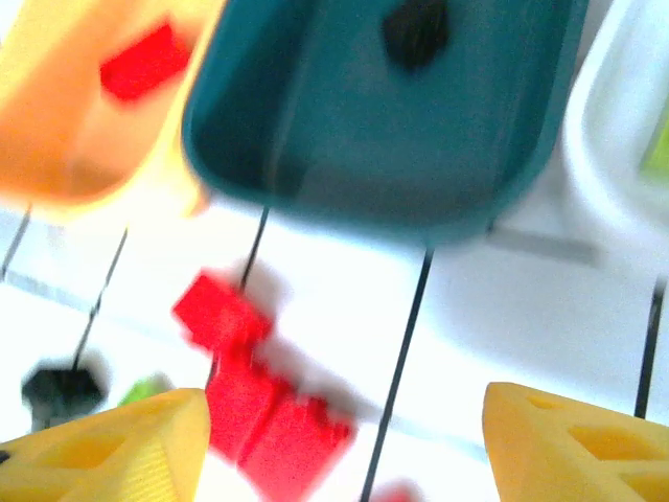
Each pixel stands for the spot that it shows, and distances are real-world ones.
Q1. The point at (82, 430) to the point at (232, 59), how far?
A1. approx. 19.7 centimetres

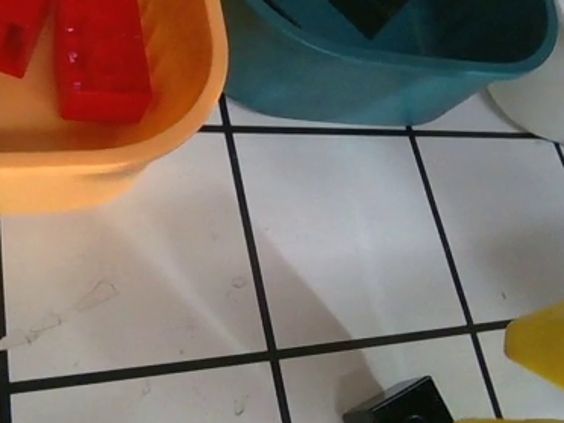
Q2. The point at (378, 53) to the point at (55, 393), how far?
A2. approx. 16.5 centimetres

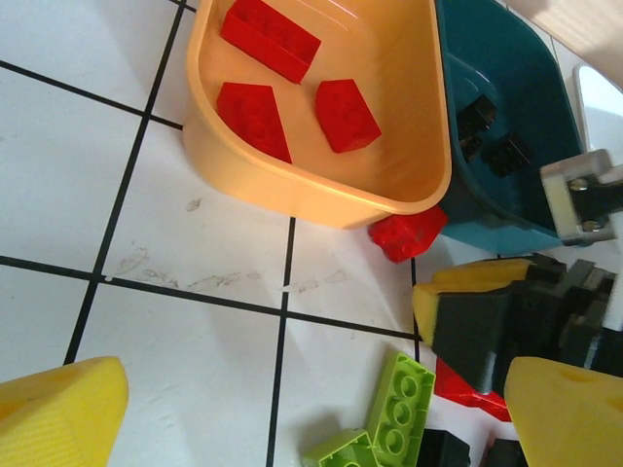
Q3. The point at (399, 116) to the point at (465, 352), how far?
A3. approx. 17.6 centimetres

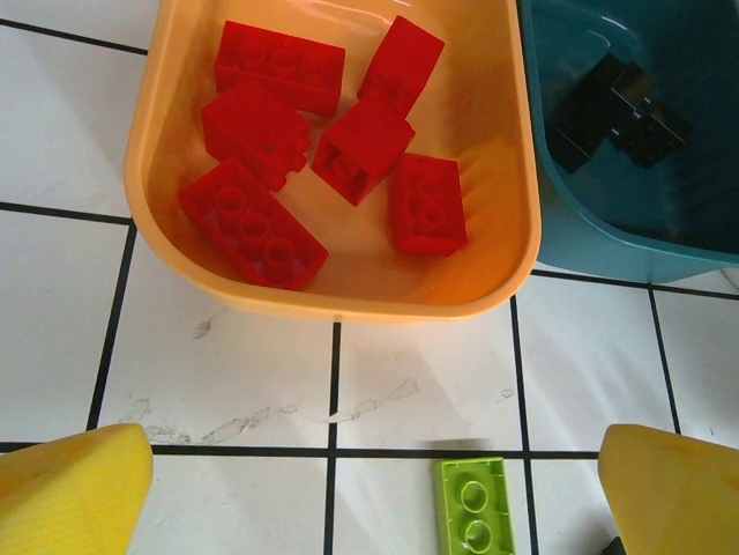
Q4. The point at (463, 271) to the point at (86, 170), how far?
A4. approx. 18.9 centimetres

